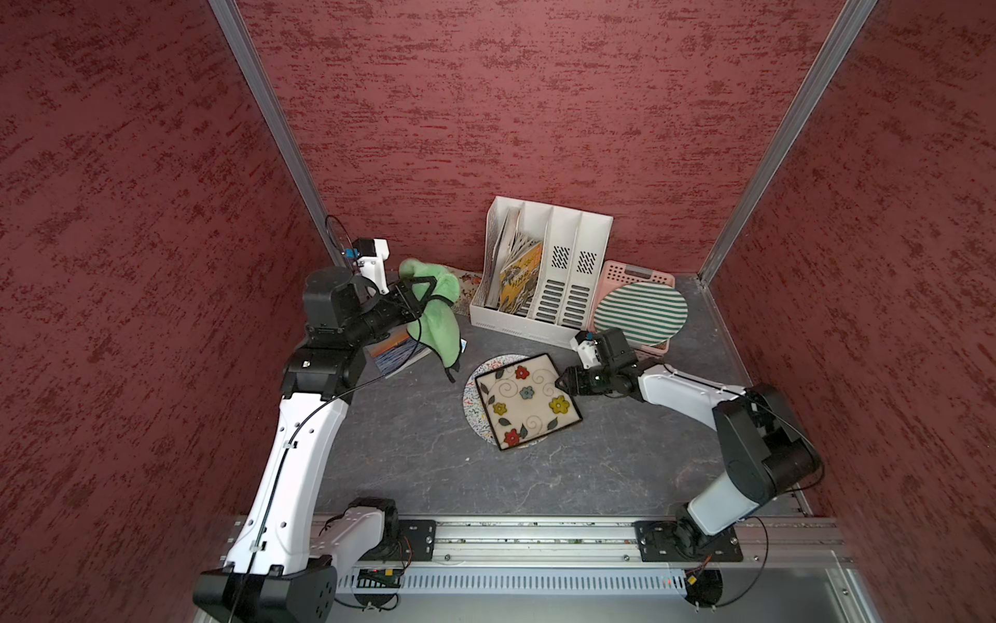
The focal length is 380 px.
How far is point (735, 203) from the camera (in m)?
1.063
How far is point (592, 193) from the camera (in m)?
1.035
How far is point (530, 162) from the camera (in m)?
0.966
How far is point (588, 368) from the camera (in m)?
0.853
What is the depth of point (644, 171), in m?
0.987
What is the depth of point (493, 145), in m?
0.930
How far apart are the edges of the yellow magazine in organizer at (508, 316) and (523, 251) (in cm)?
21.3
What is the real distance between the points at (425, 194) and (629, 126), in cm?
55.3
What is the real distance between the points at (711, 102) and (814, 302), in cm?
50.6
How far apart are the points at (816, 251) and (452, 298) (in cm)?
80.4
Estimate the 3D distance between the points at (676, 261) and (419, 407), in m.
0.920
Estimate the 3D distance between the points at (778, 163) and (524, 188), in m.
0.640
